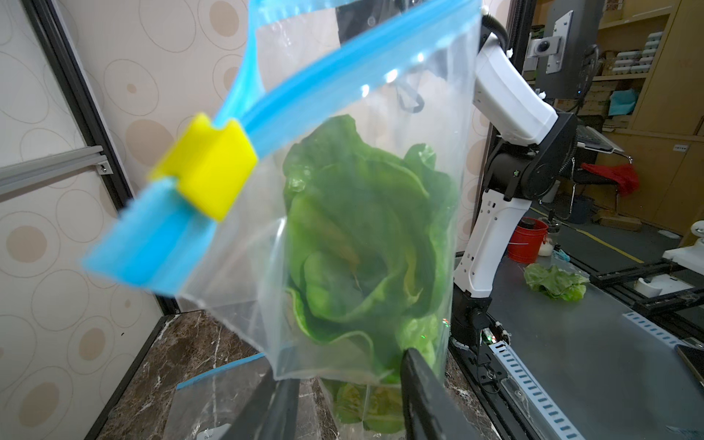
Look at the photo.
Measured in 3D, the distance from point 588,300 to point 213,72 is 108.6 cm.
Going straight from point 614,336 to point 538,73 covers 65.7 cm.
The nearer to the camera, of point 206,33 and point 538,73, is point 206,33.
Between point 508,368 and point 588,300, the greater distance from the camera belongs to point 588,300.
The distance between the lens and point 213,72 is 55.9 cm.
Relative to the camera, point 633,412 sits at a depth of 43.3 cm.
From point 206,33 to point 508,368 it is 92.2 cm.
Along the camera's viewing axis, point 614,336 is 56.2 cm out.
